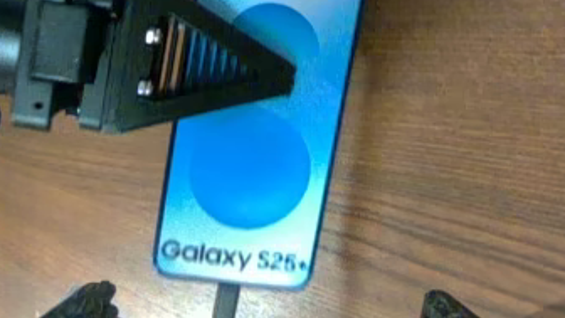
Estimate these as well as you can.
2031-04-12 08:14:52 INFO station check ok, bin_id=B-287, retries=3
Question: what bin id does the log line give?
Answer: it's B-287

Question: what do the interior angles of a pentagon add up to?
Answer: they add up to 540 degrees.

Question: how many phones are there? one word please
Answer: one

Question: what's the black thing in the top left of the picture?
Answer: it looks like a black mechanical gripper finger with ribbed slats inside.

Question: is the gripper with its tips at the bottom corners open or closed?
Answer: open, tips wide apart

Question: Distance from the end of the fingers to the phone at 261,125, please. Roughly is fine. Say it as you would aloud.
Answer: fifteen centimetres

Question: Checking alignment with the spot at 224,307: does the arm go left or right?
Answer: left

